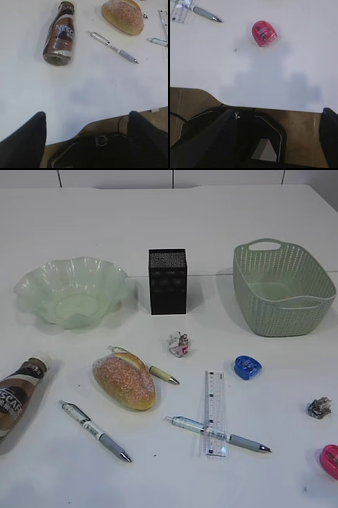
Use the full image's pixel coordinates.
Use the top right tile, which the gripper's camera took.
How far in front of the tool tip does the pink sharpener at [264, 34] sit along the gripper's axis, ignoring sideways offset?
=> Something like 19.2 centimetres.
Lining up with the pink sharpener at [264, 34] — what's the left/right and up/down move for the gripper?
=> The offset is 1.6 centimetres to the left and 2.0 centimetres up.
